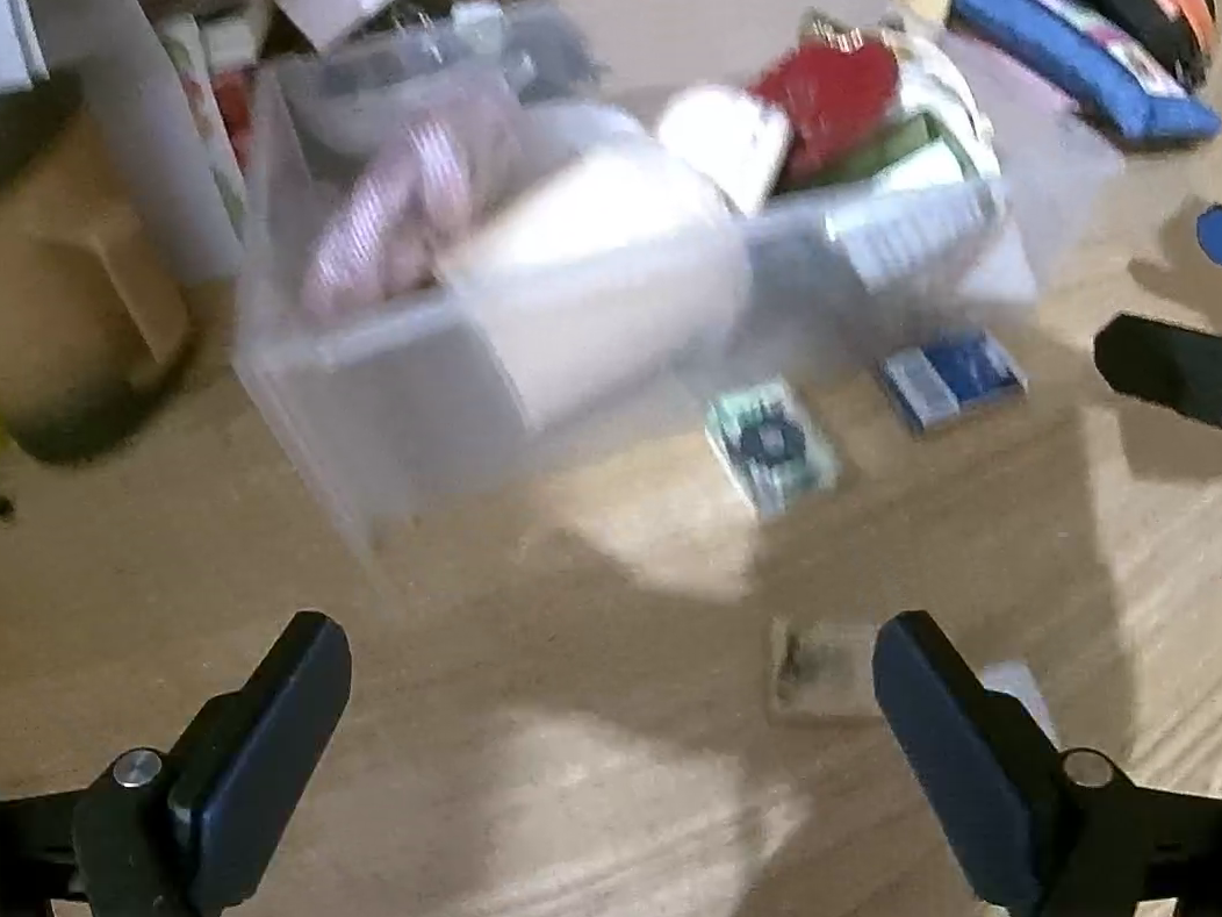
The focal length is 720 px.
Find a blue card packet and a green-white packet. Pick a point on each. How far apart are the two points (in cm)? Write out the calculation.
Blue card packet: at (951, 378), depth ≈ 20.9 cm
Green-white packet: at (769, 446), depth ≈ 18.9 cm
Difference in the image plane ≈ 6.9 cm
Depth difference = 20.9 − 18.9 = 2.0 cm
Straight-line distance = √(difference in the image plane² + depth difference²) = √(6.9² + 2.0²) = 7.2 cm
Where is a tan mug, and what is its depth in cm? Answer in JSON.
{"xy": [21, 289], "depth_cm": 14.6}
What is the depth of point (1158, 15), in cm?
26.2
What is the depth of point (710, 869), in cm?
13.4
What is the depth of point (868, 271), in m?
0.18
